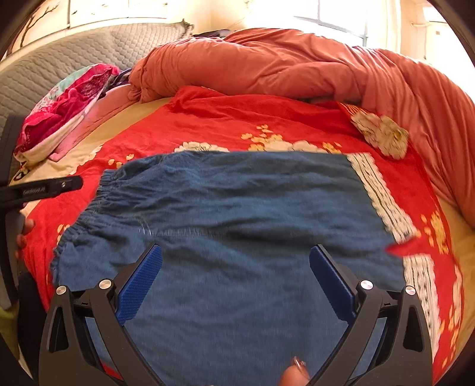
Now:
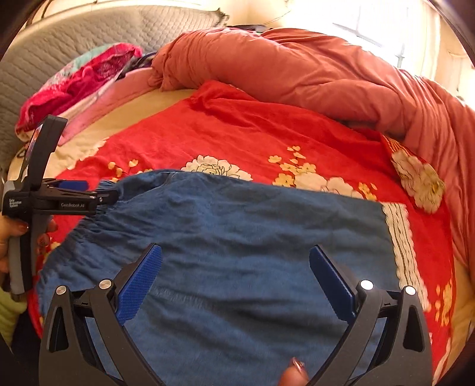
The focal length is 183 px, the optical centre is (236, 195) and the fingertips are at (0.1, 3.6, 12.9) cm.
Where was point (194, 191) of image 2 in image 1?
[183, 163]
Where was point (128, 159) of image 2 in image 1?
[125, 155]
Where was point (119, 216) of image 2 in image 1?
[125, 188]
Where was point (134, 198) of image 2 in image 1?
[136, 176]
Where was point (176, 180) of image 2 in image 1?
[168, 158]
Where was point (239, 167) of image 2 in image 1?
[217, 145]
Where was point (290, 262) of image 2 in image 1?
[268, 199]
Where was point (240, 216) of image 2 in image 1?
[223, 175]
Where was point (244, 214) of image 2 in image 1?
[225, 173]
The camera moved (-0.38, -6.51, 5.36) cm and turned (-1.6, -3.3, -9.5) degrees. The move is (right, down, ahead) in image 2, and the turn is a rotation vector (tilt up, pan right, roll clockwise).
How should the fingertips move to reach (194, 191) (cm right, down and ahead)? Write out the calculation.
Same point in image 1: (183, 163)
Lens distortion: small
Without the rotation = (183, 163) rotated by (1.6, 3.3, 9.5) degrees = (200, 151)
Disparity in y = 151 - 191 = -40 px
Pixels from centre = 151 - 195 = -44 px
Depth = (focal length * move down - pixels from centre * move ahead) / disparity = (183 * (-6.51) - (-44) * 5.36) / (-40) = (-1191.33 - (-235.84)) / (-40) = -955.49 / (-40) = 23.9 cm
Right of the camera = (x - centre x) * depth / focal length = (194 - 236) * 23.9 / 183 = -5.5 cm
Down from the camera = (y - centre y) * depth / focal length = (191 - 195) * 23.9 / 183 = -0.5 cm
Offset = (right, down, depth) - fingertips = (-5.5, -0.5, 23.9) - (0.1, 3.6, 12.9) = (-5.6, -4.1, 11.0) cm
Is that point where the fingertips would close? no
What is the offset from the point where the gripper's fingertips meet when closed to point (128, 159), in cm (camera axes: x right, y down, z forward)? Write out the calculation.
Same point in image 1: (125, 155)
Lens distortion: too large to triangulate
Depth ≈ 28.0 cm
Right of the camera ≈ -19.2 cm
Down from the camera ≈ -6.4 cm
Offset = (right, down, depth) - fingertips = (-19.2, -6.4, 28.0) - (0.1, 3.6, 12.9) = (-19.3, -10.0, 15.1) cm
Is that point where the fingertips would close? no
